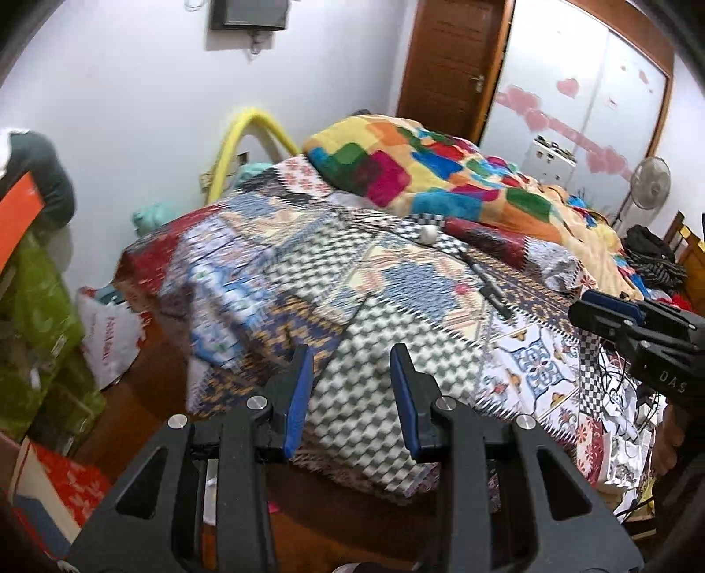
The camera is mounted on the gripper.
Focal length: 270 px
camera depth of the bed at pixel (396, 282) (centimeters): 43.1
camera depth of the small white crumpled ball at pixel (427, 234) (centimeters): 49.4
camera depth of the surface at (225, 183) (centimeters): 111.1
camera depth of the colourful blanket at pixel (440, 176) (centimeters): 72.1
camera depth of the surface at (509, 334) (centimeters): 38.0
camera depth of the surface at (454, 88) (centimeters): 204.2
